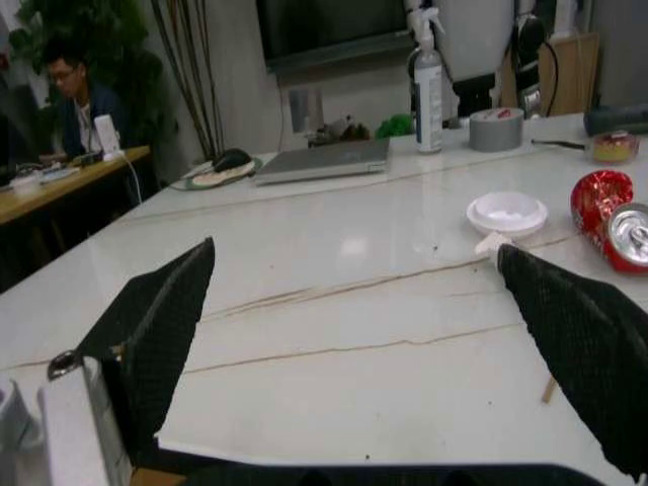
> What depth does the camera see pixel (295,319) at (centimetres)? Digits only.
36.7
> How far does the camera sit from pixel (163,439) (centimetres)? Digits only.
27.1
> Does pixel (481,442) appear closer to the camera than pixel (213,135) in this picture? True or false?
true
